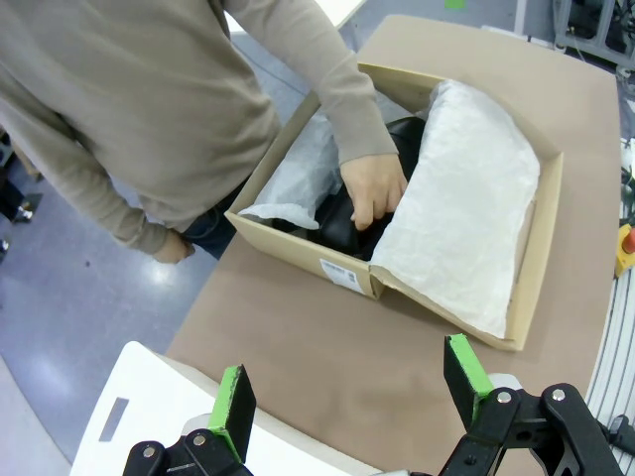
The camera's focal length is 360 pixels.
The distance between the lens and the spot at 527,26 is 1828 millimetres.
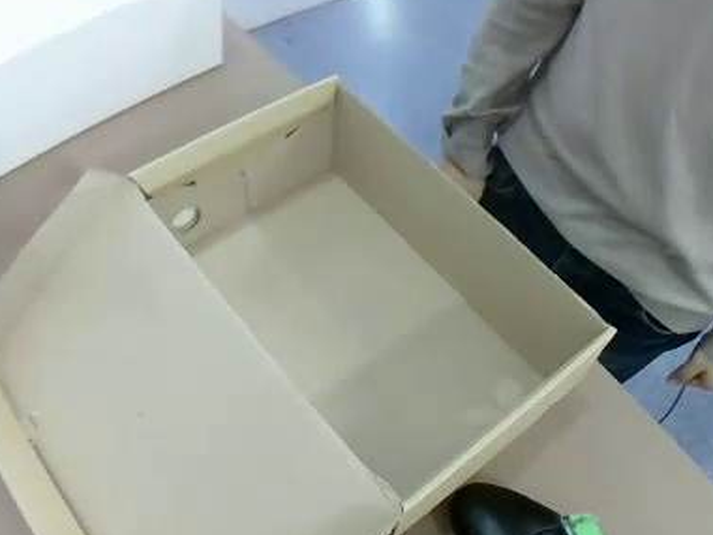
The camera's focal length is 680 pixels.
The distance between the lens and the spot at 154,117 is 731 millimetres.
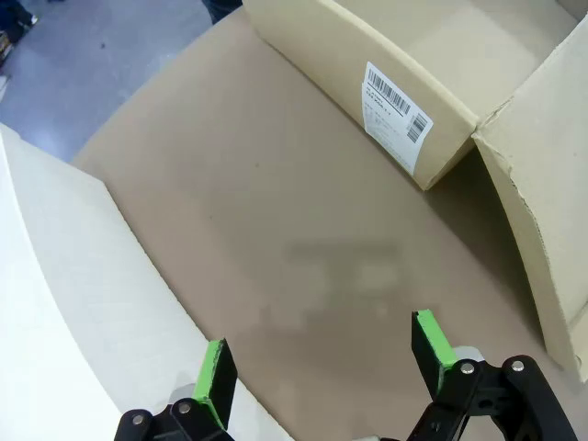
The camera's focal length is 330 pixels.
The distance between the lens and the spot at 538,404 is 62 millimetres.
